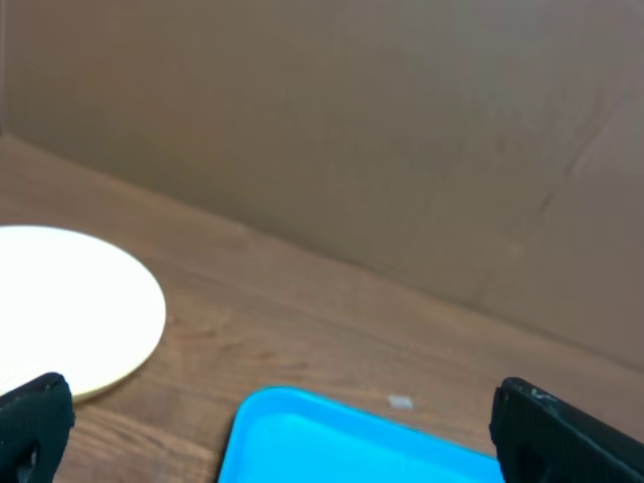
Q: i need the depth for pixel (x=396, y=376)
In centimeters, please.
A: 45.5 centimeters
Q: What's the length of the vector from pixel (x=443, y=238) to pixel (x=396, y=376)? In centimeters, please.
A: 24.7 centimeters
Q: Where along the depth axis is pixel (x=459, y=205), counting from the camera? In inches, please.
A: 24.0 inches
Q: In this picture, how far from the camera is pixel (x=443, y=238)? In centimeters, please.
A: 63.2 centimeters
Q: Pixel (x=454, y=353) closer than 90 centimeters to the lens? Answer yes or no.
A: Yes
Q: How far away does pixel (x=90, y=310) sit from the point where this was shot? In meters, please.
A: 0.346 meters
